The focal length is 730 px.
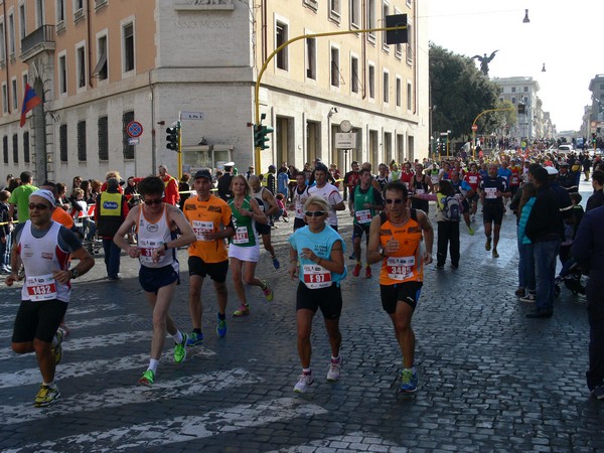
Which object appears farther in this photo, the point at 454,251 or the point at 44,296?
the point at 454,251

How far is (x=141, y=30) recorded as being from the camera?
2870 cm

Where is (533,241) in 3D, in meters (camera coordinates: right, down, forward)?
(2.79, 0.18, 8.77)

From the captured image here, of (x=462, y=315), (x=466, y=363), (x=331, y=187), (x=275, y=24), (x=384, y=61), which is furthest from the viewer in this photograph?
(x=384, y=61)

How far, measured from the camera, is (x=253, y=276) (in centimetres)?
868

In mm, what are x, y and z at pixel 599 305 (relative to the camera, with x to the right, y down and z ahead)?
(2294, 609, 5602)

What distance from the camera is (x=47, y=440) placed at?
4777 mm

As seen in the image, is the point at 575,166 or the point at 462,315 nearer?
the point at 462,315

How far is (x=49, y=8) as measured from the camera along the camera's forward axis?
3828 centimetres

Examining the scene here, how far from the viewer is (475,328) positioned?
8.02 m

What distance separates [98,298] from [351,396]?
18.8 ft

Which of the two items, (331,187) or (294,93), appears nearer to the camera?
(331,187)

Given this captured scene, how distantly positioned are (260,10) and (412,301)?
24.4 meters

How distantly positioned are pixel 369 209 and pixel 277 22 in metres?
19.5

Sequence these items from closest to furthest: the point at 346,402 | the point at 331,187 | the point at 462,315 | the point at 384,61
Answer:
the point at 346,402
the point at 462,315
the point at 331,187
the point at 384,61

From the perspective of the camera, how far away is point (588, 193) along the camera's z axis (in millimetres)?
32625

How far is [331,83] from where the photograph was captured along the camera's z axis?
1388 inches

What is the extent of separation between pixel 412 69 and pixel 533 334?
43497 mm

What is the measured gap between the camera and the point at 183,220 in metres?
6.43

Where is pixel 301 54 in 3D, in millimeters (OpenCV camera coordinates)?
(-22, -7518, 31812)

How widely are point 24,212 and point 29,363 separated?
5.79 meters

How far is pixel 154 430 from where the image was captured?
4918 mm

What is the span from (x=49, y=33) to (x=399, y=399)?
36924 millimetres
